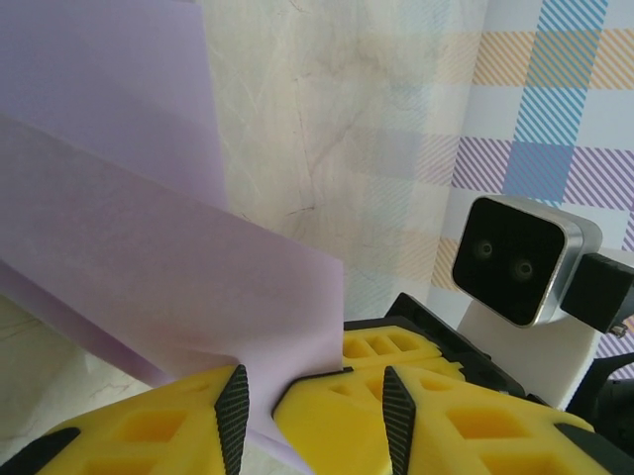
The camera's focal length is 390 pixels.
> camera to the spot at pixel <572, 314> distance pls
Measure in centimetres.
13.9 centimetres
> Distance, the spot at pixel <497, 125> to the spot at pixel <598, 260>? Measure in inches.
21.8 inches
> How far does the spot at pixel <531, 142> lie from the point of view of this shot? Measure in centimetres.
59.6 centimetres
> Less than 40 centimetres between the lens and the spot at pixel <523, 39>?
no
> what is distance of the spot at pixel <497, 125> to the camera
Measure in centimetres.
61.2 centimetres
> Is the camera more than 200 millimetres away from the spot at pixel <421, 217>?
yes
